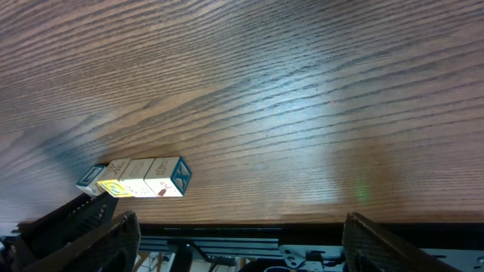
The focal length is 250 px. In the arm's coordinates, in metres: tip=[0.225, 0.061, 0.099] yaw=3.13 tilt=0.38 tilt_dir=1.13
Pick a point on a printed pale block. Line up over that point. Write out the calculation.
Printed pale block: at (108, 180)
Going straight down, the gripper lands at: (266, 78)
Offset right in the picture ≈ -0.153 m
Offset up in the picture ≈ -0.120 m
Picture right, in the arm's axes = (cos(yaw), sin(yaw)) = (cos(3.13), sin(3.13)) = (-1.000, 0.012)
Picture up, in the arm's axes = (-sin(yaw), cos(yaw)) = (-0.012, -1.000)
Move = offset right × picture right + offset up × picture up = -0.153 × (-1.000, 0.012) + (-0.120) × (-0.012, -1.000) = (0.154, 0.118) m
New position = tip + move = (0.225, 0.061) + (0.154, 0.118) = (0.379, 0.179) m
Distance to move = √(0.154² + 0.118²) = 0.194 m
Lined up before moving (within 0.02 m)? 0.194 ≥ 0.02, so no
